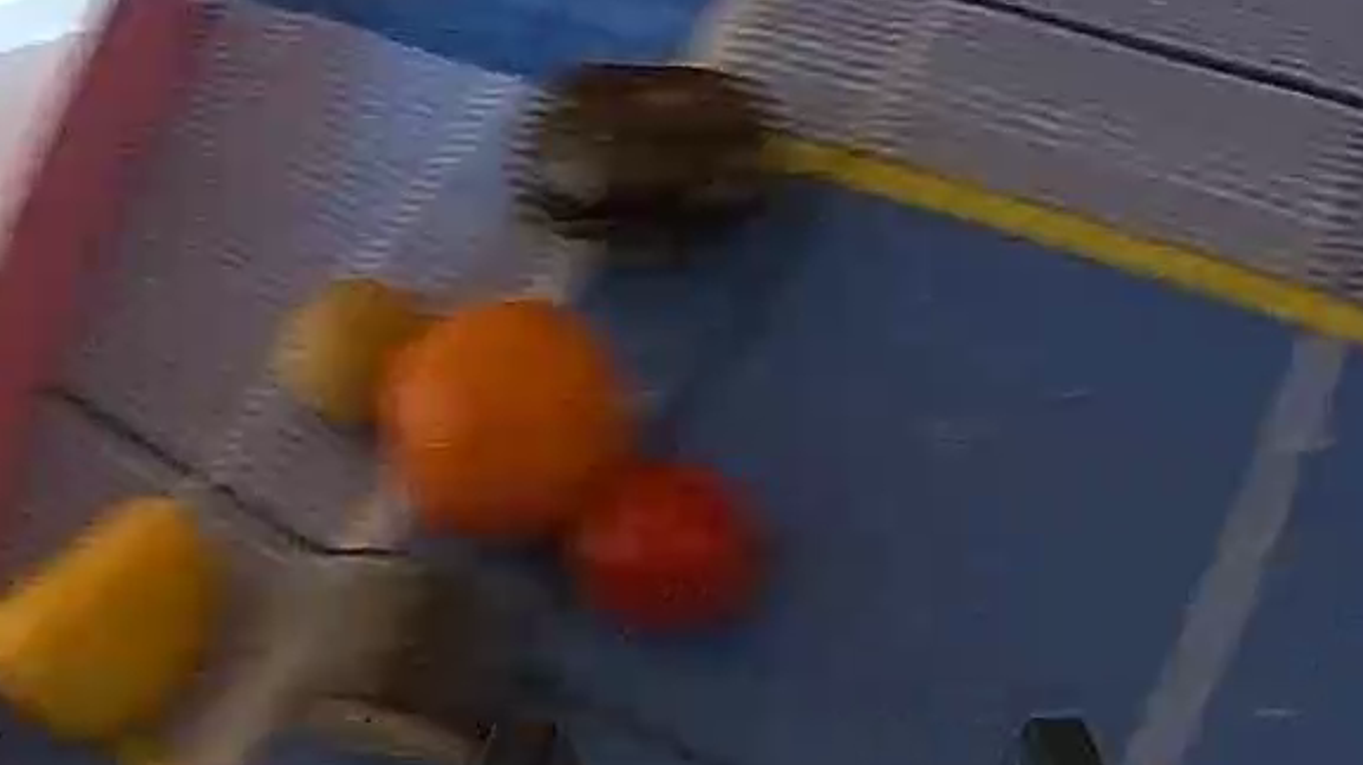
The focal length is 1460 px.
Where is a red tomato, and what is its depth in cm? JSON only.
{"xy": [667, 548], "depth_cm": 21.5}
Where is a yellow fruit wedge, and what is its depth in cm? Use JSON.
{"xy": [88, 643], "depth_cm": 21.8}
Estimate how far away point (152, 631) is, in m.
0.225
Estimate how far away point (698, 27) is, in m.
0.301
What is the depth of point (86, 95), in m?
0.293
